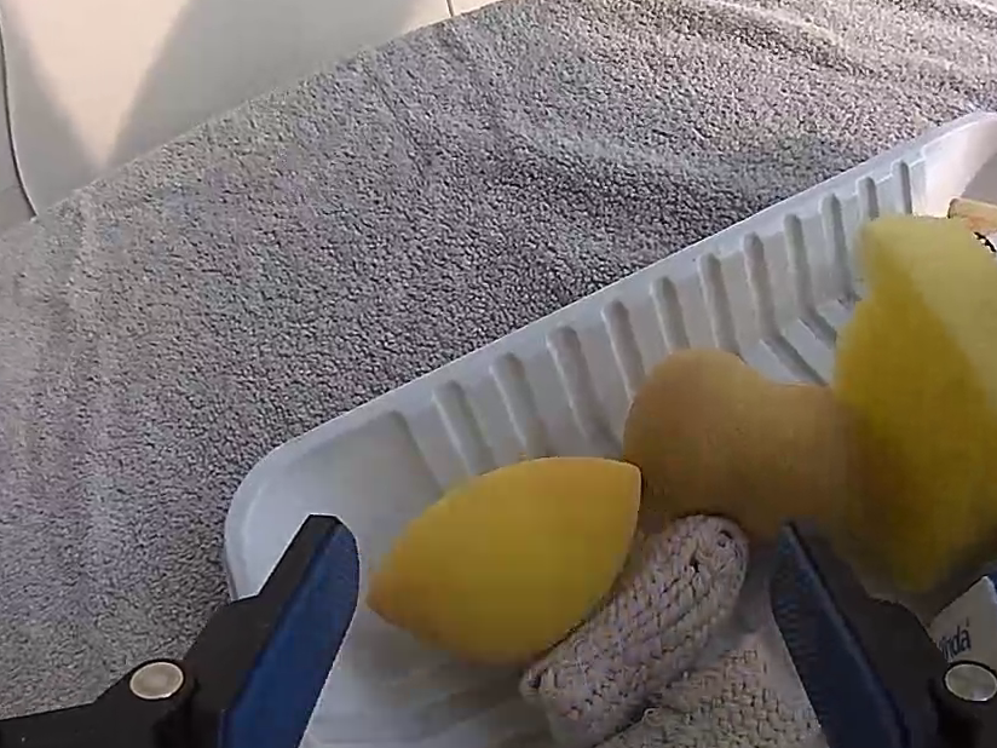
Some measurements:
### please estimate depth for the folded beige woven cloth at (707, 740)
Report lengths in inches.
Somewhere near 4.9 in.

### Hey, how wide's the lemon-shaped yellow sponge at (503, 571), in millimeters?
51 mm or so.

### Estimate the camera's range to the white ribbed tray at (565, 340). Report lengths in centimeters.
It's roughly 18.5 cm from the lens.

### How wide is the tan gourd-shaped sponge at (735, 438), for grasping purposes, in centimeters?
3.4 cm or so.

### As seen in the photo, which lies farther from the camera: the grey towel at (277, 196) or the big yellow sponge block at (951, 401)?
I think the grey towel.

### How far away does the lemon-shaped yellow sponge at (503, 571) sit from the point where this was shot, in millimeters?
I'd estimate 133 mm.

